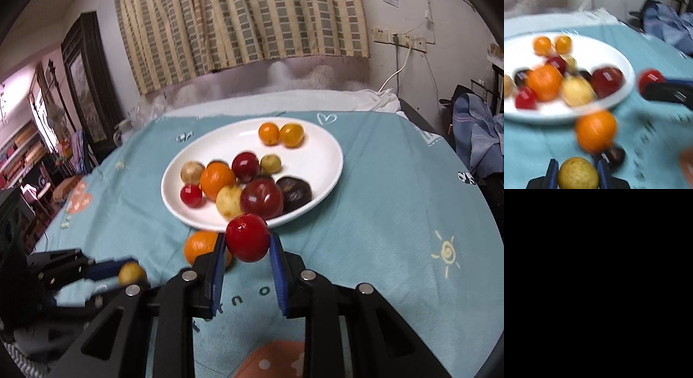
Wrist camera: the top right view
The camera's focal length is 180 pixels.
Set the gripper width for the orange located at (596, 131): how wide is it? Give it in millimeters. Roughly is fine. 41 mm.
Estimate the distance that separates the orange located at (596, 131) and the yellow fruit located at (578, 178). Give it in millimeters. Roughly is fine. 69 mm.
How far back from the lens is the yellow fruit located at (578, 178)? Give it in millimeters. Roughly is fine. 104 mm.
